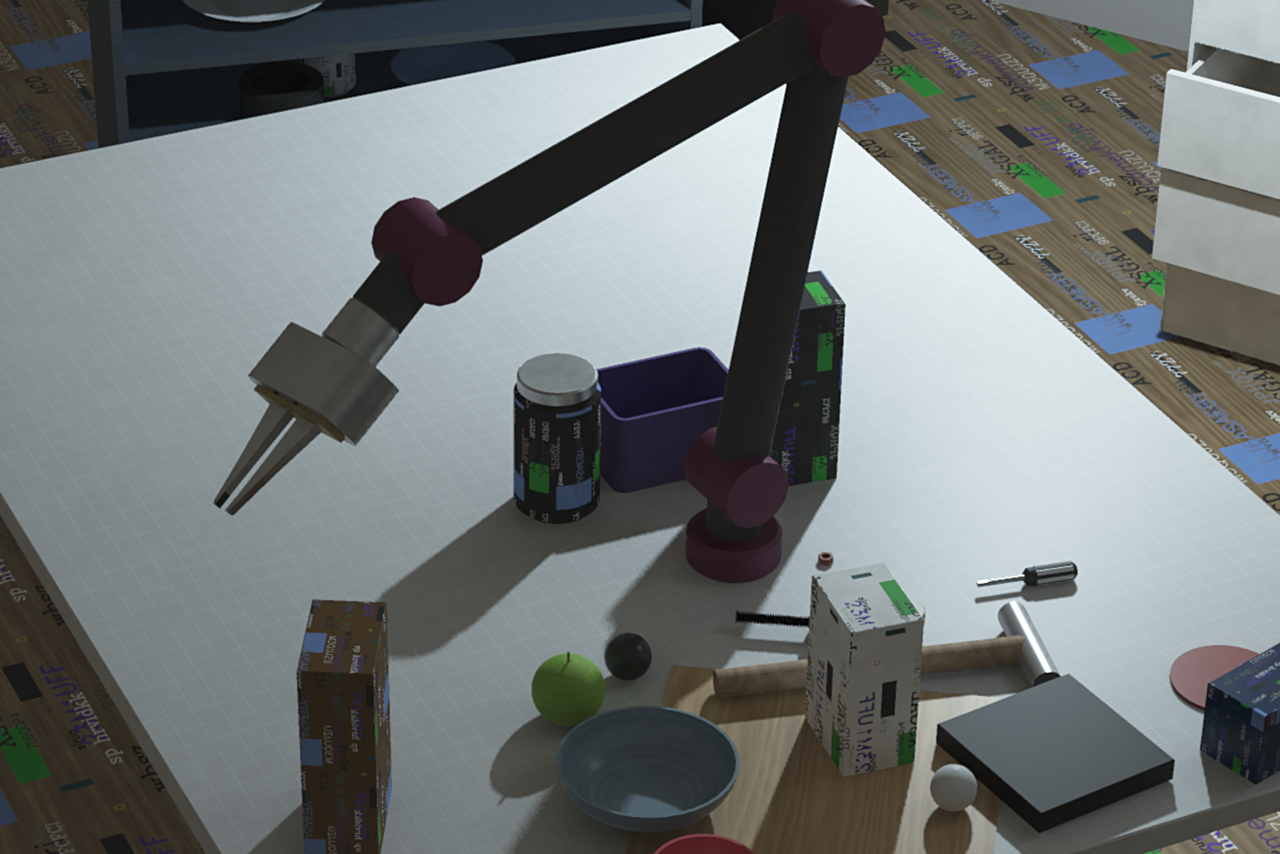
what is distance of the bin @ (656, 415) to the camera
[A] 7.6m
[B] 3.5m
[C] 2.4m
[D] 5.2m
B
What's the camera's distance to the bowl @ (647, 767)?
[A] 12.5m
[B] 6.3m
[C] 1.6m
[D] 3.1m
D
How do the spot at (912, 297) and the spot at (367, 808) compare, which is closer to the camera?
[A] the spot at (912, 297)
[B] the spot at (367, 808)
B
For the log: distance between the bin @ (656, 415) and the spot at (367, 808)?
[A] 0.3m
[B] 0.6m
B
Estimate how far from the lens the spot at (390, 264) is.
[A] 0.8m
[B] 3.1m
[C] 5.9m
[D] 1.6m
B
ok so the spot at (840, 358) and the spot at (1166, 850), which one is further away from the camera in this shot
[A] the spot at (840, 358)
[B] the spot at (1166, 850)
B
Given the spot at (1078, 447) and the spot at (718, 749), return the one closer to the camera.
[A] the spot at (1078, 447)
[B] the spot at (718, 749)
B
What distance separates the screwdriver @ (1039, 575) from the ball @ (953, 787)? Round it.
0.4m.
